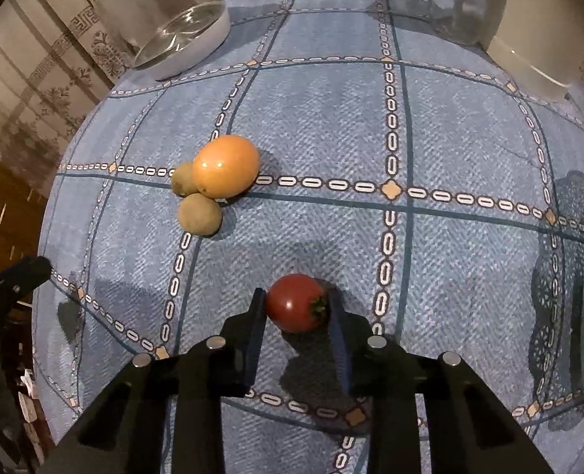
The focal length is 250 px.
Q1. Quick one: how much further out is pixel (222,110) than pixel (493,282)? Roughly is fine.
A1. 8 centimeters

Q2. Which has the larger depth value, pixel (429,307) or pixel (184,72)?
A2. pixel (184,72)

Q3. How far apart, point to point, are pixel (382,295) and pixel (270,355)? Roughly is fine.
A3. 7 centimeters

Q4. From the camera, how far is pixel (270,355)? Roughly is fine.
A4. 12 centimeters

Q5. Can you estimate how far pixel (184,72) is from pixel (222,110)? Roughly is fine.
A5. 13 centimeters

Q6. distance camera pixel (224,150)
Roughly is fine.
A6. 13 centimeters

